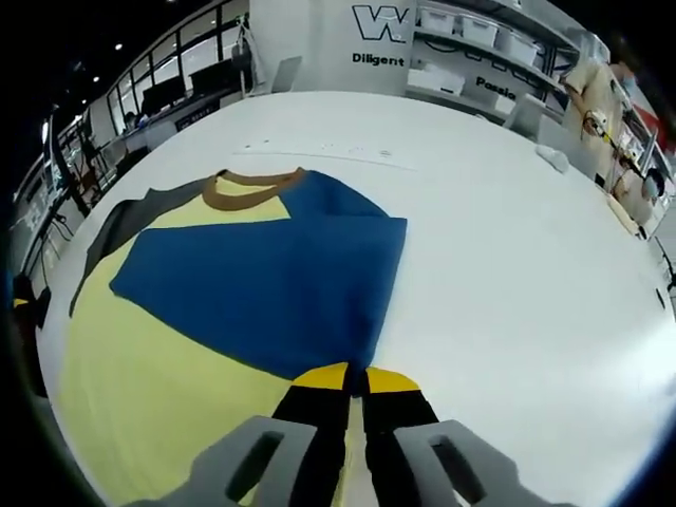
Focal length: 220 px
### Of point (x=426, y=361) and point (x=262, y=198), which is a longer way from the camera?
point (x=262, y=198)

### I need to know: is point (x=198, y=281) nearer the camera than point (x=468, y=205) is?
yes

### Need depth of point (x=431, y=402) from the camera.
10.8 centimeters

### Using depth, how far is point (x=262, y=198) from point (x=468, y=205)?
22.5 centimeters

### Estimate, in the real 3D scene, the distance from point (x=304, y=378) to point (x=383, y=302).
7.0 centimeters

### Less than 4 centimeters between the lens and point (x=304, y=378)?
no

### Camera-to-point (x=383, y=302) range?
13.7 centimeters

